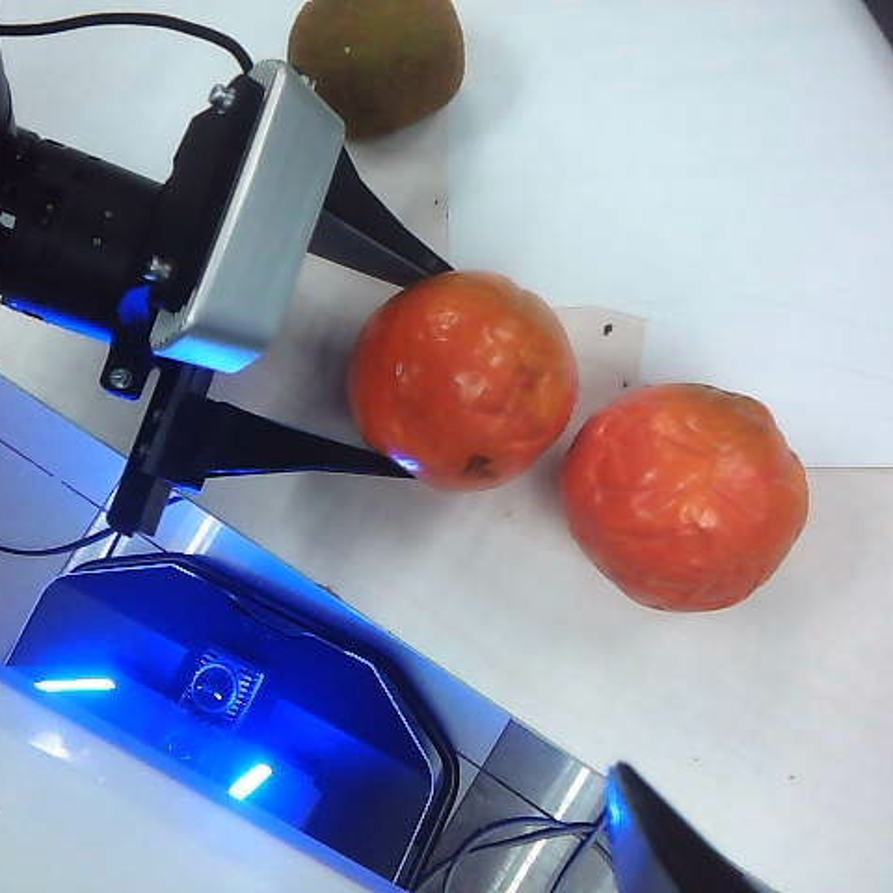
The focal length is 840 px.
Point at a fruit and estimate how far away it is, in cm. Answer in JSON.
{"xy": [685, 482], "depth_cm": 25.9}
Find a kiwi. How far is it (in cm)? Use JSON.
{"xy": [384, 60], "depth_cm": 33.1}
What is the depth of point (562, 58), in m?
0.366
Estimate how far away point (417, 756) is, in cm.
95.1
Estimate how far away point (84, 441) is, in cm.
120.9
